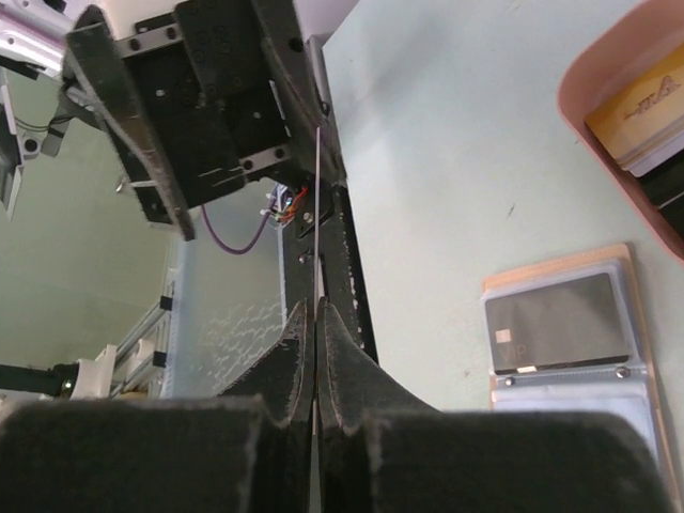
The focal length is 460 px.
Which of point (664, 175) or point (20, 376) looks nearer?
point (664, 175)

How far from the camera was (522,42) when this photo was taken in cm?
42.5

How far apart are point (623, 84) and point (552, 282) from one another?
0.487 ft

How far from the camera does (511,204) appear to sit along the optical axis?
0.377 m

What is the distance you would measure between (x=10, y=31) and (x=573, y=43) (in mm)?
472

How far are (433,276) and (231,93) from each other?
0.246m

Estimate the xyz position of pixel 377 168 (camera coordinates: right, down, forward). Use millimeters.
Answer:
(41, -102, 534)

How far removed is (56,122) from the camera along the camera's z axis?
2.836 ft

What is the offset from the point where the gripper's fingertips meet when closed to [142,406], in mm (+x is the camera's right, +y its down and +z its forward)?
(-6, -6, -117)

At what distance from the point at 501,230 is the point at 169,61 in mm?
272

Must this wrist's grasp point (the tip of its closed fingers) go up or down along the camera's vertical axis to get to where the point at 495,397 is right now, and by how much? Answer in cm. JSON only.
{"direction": "down", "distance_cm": 8.1}

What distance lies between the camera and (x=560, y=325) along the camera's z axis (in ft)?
0.979

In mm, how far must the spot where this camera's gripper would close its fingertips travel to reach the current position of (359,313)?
331

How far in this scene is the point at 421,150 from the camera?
0.485m

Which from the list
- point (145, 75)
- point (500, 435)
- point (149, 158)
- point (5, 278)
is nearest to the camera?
point (500, 435)

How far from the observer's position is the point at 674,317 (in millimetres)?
267

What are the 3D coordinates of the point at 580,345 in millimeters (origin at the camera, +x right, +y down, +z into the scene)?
(146, 54, 287)

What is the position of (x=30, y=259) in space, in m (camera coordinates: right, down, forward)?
(-1.085, 0.009, 1.545)

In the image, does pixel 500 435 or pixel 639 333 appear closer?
pixel 500 435

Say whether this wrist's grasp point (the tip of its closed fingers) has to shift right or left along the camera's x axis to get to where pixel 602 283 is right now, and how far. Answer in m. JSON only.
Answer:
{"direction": "right", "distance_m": 0.167}

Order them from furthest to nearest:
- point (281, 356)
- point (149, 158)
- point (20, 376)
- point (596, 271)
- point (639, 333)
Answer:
point (20, 376) > point (596, 271) > point (639, 333) > point (149, 158) > point (281, 356)

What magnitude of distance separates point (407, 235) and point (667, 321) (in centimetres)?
23.3

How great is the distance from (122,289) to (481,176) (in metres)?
1.637

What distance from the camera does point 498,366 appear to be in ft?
1.065

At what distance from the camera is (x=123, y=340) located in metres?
1.034

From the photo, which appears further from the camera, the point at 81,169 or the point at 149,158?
the point at 81,169

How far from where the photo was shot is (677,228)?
26.8cm
